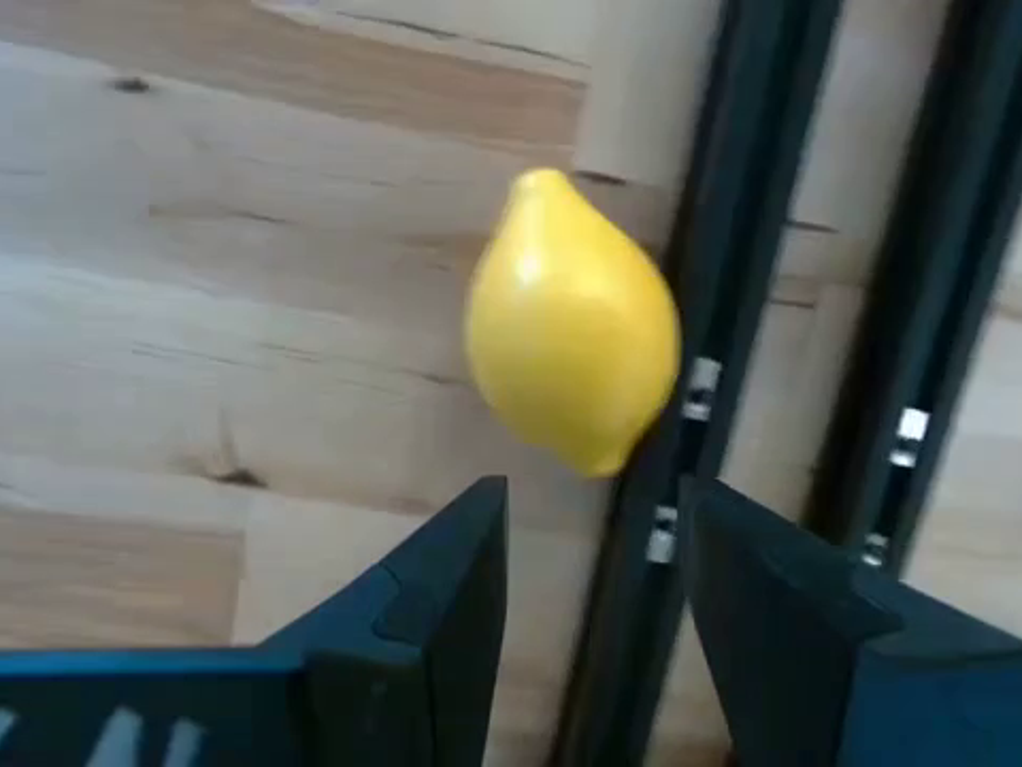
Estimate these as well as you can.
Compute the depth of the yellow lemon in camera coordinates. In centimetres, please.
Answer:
13.5
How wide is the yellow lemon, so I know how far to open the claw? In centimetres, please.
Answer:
4.8
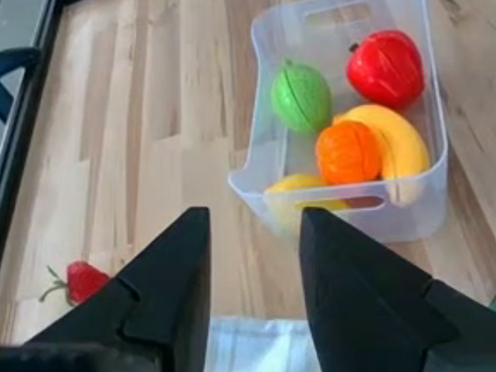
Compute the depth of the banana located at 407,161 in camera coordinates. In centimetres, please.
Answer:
38.4
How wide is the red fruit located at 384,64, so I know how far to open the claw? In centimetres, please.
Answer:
5.9
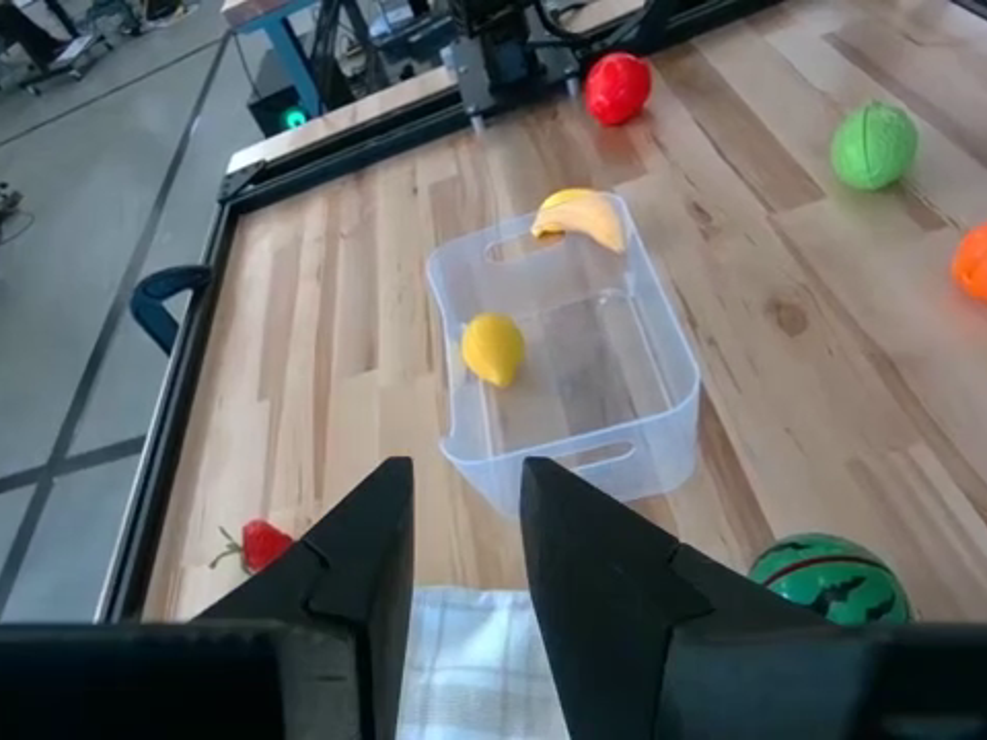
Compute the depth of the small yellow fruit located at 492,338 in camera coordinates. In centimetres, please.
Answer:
47.3
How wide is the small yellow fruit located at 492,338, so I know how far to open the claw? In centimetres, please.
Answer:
4.4
